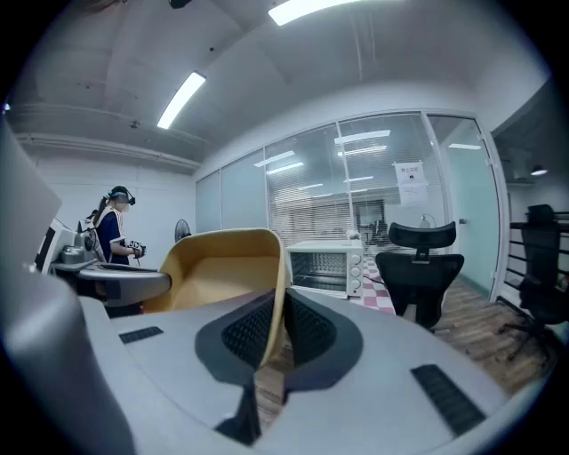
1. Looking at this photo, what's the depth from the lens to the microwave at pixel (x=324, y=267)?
90 centimeters
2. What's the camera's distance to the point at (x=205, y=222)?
266 centimeters
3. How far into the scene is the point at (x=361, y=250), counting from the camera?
56 centimeters
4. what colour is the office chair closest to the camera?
black
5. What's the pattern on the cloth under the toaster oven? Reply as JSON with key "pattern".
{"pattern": "checkered"}
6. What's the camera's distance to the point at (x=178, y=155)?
241 centimeters
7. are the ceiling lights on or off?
The ceiling lights are on.
